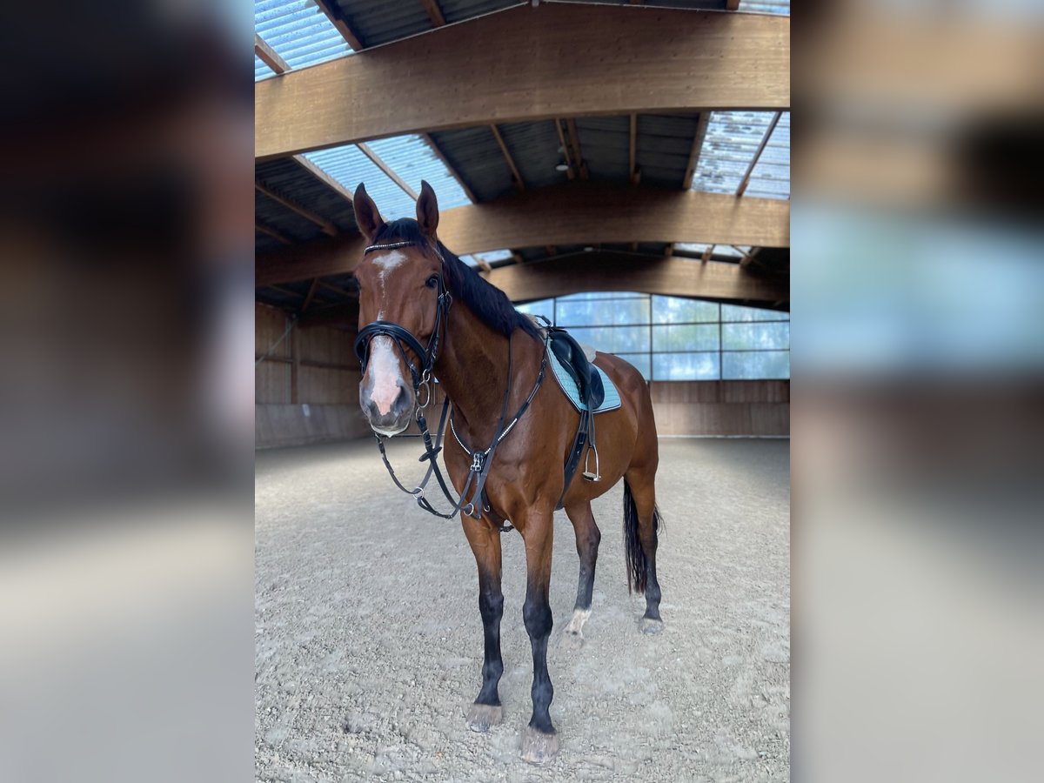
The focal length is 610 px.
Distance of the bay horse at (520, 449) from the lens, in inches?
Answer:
The depth is 86.7 inches.
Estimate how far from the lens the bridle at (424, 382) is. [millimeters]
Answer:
1915 millimeters or so.
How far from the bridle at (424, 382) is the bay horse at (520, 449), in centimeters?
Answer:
~47.6 centimeters
